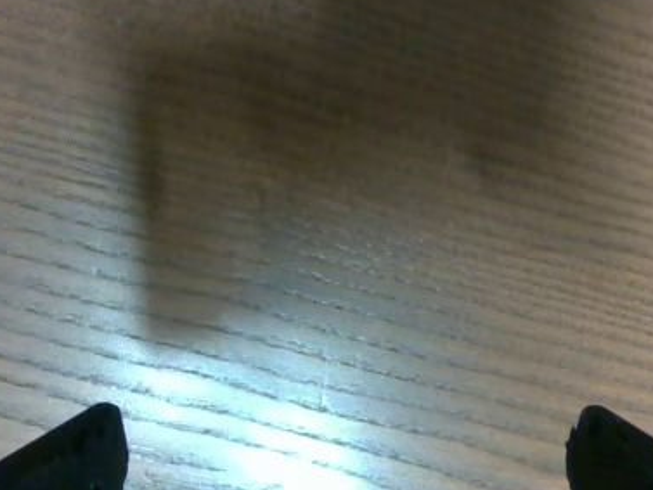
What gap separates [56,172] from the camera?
13.4cm

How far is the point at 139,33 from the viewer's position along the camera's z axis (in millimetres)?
128

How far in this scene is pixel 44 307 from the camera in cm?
14.0

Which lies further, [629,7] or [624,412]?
[624,412]

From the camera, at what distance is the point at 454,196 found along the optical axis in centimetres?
14.2

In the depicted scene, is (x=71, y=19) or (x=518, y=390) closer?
(x=71, y=19)

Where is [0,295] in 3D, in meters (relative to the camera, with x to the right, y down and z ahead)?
(-0.079, 0.012, 0.139)

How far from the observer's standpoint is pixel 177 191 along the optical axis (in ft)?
0.449

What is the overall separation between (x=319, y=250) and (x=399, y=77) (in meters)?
0.047

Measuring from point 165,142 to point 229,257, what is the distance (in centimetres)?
3.1

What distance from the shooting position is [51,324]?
14.1 centimetres

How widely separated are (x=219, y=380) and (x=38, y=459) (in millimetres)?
73

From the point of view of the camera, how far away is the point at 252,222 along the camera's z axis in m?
0.140

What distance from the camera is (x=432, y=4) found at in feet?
0.432

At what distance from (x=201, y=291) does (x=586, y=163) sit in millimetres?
104

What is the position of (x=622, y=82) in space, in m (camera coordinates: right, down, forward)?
(0.075, -0.041, 0.139)

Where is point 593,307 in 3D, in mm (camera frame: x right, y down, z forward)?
(73, 17, 152)

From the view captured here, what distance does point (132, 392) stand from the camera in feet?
0.481

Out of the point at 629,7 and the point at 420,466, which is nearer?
the point at 629,7

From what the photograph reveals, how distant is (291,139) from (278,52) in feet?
0.067
